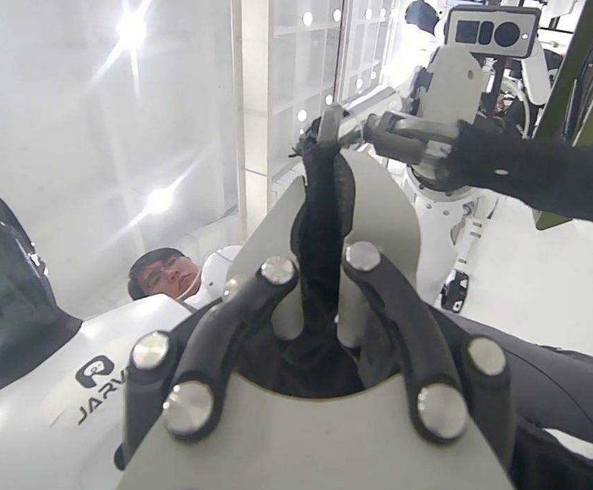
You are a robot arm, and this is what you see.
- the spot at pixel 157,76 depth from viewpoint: 416.5 cm
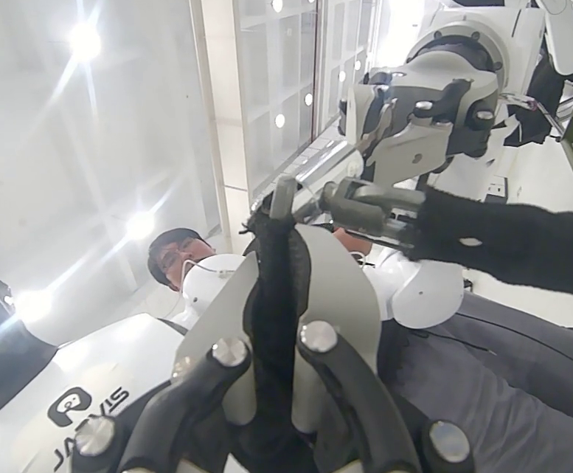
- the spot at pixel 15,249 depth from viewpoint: 362.0 cm
